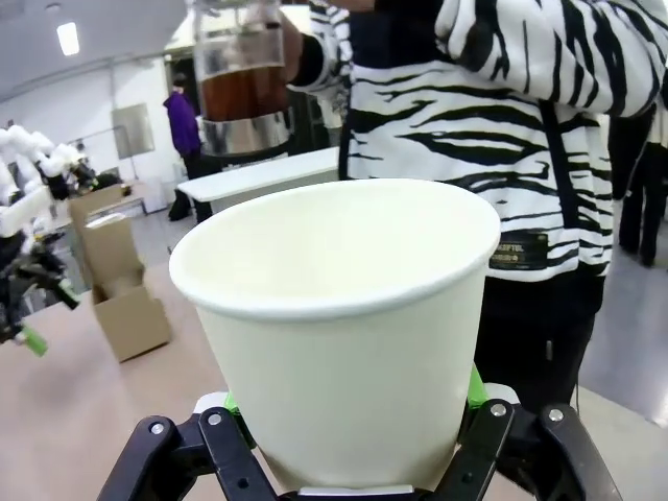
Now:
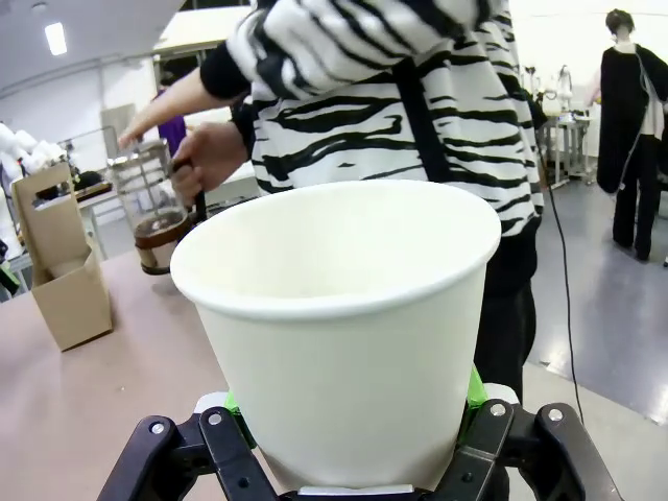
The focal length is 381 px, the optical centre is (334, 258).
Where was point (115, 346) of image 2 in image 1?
[173, 357]
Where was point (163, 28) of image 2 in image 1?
[175, 28]
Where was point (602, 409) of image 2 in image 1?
[604, 410]
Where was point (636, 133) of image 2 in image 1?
[643, 141]
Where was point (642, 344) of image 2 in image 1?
[645, 349]
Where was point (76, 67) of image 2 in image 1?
[87, 66]
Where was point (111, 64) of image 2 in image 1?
[122, 63]
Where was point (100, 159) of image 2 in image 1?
[111, 158]
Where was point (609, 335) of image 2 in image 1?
[613, 339]
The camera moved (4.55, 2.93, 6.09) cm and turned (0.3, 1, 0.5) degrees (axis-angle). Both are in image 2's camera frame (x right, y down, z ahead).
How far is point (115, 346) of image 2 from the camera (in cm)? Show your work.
In image 1: (173, 357)
Lens distortion: too large to triangulate
Depth by eye ~ 40.0 cm
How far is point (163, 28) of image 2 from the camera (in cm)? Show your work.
In image 1: (175, 28)
Lens distortion: too large to triangulate
Depth by eye ~ 407.0 cm
